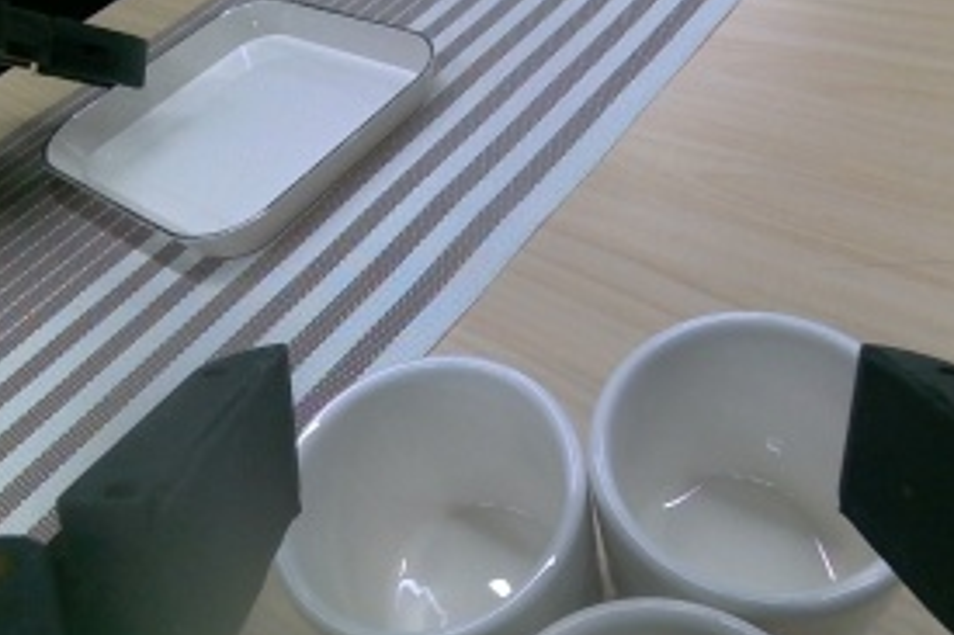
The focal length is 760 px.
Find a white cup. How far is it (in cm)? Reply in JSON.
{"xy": [438, 543], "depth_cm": 21.1}
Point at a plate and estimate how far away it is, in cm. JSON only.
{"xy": [213, 147], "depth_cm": 35.7}
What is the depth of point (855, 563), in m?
0.18
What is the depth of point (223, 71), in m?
0.40
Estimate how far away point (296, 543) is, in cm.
14.3
